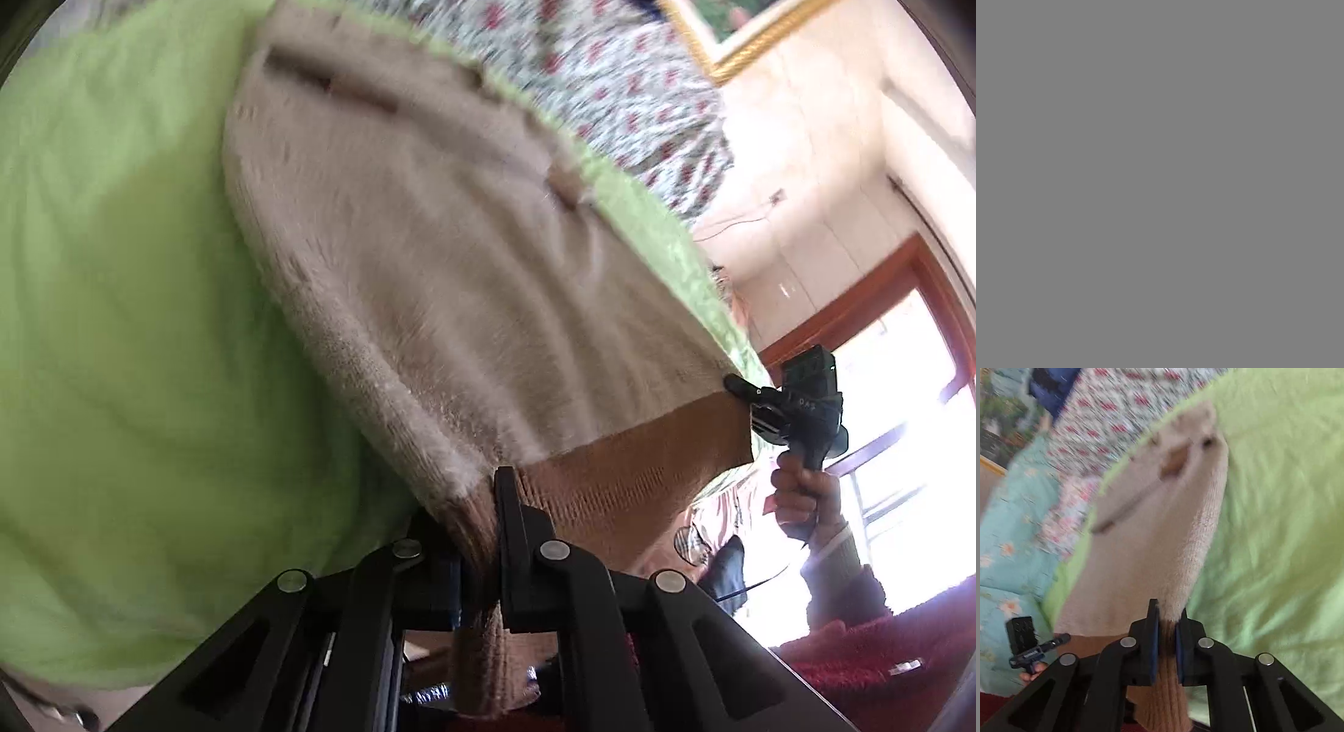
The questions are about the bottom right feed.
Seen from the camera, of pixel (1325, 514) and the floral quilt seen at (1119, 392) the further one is the floral quilt seen at (1119, 392).
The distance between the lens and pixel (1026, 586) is 762 millimetres.
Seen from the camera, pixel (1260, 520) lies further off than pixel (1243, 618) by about 32 millimetres.
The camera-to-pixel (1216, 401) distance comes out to 386 millimetres.
